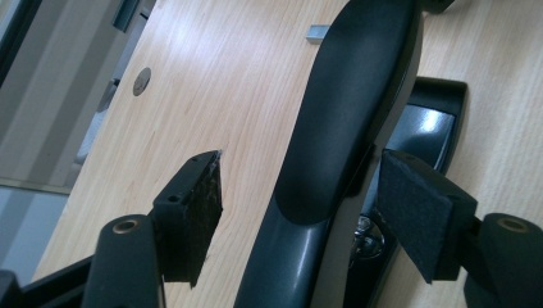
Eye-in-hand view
Is the surface at (511, 234) nearer to the point the photo was taken from than the black stapler near (348, 121)? Answer yes or no.
=> Yes.
Please report the distance between the lens and the surface at (206, 36). [cm]
=> Around 36.0 centimetres.
Find the depth of the surface at (174, 44). [cm]
=> Around 40.8 centimetres.
Compare the depth of the surface at (32, 62) and the surface at (133, 114). Which is farther?
=> The surface at (32, 62).
Give the 3D distance separating the black stapler near (348, 121) and the surface at (424, 195). [cm]
=> Around 3.4 centimetres.
